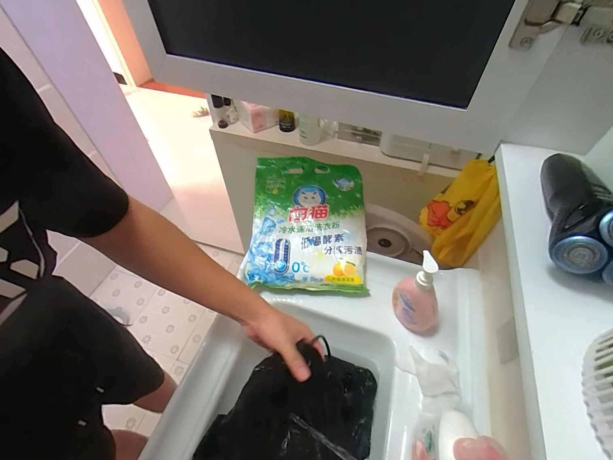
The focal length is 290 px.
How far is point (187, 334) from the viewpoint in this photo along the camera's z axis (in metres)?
1.347

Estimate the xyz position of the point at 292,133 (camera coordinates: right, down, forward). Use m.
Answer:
(-0.044, -0.309, 0.912)

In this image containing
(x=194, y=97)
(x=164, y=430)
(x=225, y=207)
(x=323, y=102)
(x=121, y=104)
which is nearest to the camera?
(x=323, y=102)

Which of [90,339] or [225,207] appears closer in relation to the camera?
[90,339]

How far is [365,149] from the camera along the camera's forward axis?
33.75 inches

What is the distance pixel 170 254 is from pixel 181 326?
1.117 meters

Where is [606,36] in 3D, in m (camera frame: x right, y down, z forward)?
(0.269, -0.174, 0.258)

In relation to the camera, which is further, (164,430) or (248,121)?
(248,121)

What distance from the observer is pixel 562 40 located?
0.268m

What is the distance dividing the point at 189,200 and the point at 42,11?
1076 millimetres

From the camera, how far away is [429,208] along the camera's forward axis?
735mm

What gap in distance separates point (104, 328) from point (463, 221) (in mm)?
798

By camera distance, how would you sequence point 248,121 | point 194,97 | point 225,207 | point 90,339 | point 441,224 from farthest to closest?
point 194,97 > point 225,207 > point 248,121 > point 441,224 > point 90,339

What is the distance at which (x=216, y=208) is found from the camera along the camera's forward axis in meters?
1.937

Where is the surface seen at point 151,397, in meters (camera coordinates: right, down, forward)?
(-0.479, 0.518, 0.894)

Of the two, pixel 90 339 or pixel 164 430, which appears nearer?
pixel 164 430

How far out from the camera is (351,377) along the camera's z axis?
558 mm

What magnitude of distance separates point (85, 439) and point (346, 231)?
2.196ft

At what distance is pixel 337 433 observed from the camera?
418 mm

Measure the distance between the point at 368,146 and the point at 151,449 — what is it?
0.833 metres

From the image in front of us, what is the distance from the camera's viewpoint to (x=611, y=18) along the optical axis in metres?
0.242

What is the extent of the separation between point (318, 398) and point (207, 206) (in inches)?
67.00

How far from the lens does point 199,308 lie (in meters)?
1.440
